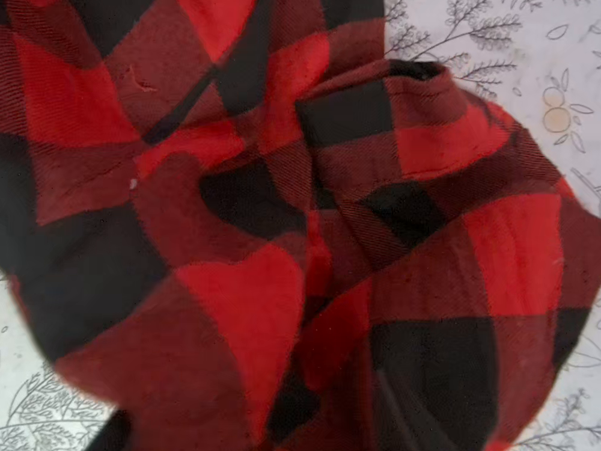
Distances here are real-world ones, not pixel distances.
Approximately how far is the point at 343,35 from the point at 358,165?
52 mm

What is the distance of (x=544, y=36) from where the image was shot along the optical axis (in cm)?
19.0

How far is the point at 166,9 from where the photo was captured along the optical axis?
5.33 inches

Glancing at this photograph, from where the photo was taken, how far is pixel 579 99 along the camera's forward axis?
0.635ft

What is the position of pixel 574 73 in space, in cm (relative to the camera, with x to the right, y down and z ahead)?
(12.8, -6.8, 19.3)

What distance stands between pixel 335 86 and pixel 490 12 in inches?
3.79

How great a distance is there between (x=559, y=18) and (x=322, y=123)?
0.135 m

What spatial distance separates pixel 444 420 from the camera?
111 mm

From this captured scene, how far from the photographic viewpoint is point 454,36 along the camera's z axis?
186 mm

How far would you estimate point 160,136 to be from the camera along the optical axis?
0.142 meters

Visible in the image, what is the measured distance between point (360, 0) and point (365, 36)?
0.014m

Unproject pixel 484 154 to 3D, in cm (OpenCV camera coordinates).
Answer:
(6.3, -2.4, 14.4)

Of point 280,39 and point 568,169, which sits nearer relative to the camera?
point 280,39

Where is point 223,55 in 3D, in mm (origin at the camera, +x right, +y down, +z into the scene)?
(-27, -56, 134)

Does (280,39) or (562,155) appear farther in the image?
(562,155)

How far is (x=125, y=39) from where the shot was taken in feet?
0.456

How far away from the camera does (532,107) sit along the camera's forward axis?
191 millimetres

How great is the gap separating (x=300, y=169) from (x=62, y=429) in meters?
0.145

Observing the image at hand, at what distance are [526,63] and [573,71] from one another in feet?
0.074

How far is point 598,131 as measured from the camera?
0.195 metres
